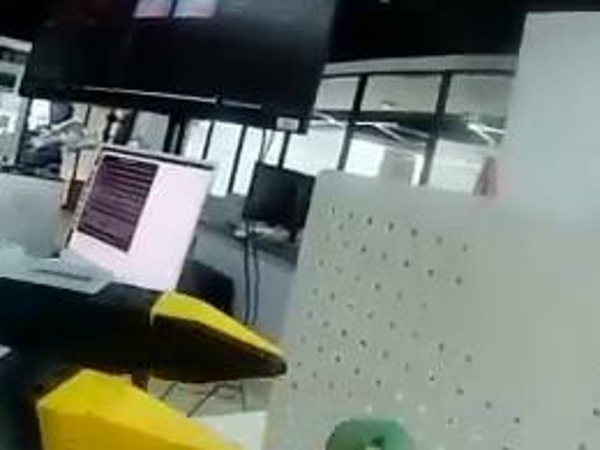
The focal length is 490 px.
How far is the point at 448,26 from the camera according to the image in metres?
3.46

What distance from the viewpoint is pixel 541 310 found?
28.4cm

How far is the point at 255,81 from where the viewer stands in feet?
2.08

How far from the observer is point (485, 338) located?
1.033 ft

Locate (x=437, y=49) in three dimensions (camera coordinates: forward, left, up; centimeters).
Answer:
(391.0, -115.1, 153.1)

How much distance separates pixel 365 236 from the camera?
0.42 meters

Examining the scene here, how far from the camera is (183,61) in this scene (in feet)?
2.22

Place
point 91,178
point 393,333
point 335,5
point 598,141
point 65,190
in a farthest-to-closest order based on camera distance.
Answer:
point 65,190, point 598,141, point 91,178, point 335,5, point 393,333

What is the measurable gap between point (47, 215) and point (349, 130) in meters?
3.03

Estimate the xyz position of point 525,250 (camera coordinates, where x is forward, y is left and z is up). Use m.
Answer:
(0.300, -0.149, -0.016)

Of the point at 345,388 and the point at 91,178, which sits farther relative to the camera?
the point at 91,178

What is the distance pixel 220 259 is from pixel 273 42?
6.955 feet

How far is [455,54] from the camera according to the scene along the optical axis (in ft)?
12.64

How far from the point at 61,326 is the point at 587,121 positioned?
278.7 cm

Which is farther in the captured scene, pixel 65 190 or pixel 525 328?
pixel 65 190

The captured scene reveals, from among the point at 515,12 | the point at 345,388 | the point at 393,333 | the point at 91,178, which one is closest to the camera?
the point at 393,333

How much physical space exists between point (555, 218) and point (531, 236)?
20 mm

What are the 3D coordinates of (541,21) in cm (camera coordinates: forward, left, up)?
(260.4, -147.1, 130.4)

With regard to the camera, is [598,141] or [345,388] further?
[598,141]

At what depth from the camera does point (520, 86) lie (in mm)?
2677

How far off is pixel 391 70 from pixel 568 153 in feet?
8.15

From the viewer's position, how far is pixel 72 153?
14.432 feet

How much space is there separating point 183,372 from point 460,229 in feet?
0.81
